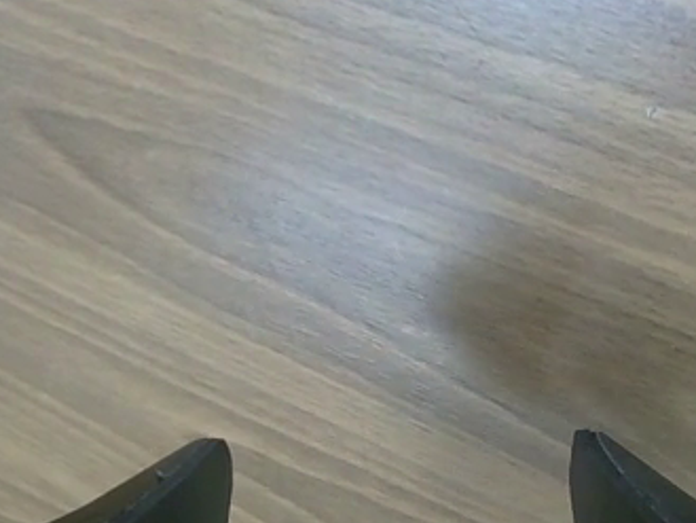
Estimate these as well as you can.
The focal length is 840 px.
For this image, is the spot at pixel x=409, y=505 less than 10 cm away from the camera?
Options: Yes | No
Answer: No
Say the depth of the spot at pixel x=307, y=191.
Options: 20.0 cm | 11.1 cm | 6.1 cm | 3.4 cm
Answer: 20.0 cm
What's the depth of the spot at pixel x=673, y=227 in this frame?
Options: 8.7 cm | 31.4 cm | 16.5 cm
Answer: 16.5 cm
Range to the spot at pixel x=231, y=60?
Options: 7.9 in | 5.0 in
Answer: 7.9 in
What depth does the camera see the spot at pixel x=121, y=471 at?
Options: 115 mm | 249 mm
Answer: 249 mm
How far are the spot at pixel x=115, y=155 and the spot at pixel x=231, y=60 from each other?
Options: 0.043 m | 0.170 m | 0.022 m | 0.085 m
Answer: 0.043 m
